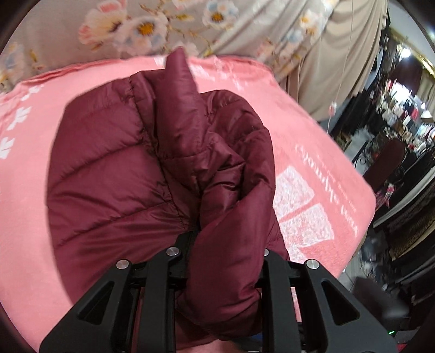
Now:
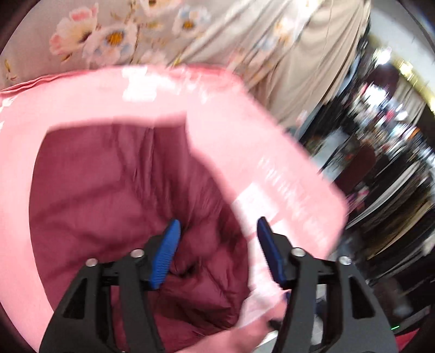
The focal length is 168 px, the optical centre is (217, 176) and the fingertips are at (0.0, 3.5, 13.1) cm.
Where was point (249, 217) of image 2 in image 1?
[288, 197]
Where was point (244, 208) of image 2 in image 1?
[283, 187]
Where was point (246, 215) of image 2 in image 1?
[286, 194]
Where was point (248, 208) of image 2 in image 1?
[287, 188]
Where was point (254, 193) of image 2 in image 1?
[292, 176]
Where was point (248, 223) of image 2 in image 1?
[287, 202]
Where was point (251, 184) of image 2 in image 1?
[288, 167]
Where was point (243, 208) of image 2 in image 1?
[282, 188]
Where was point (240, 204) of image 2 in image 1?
[279, 184]
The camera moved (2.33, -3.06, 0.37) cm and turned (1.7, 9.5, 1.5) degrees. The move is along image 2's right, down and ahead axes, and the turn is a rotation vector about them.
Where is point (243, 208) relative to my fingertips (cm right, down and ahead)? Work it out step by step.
Match in image 1: (282, 188)
Lens distortion: small
Without the rotation = (282, 188) rotated by (-1.7, -9.5, -1.5) degrees = (252, 191)
Shift in y = 191 - 208 = -17 px
Pixels from centre = 191 - 176 = 15 px
Depth = (focal length * move down - pixels from centre * move ahead) / shift = (168 * (-3.06) - 15 * 0.37) / (-17) = (-514.08 - 5.55) / (-17) = -519.63 / (-17) = 30.6 cm
Right of the camera ≈ 4.8 cm
Down from the camera ≈ 6.1 cm
From the fingertips = (right, down, depth) - fingertips = (4.8, 6.1, 30.6) - (0.0, 3.5, 13.1) = (4.8, 2.6, 17.5) cm
Between the fingers? no
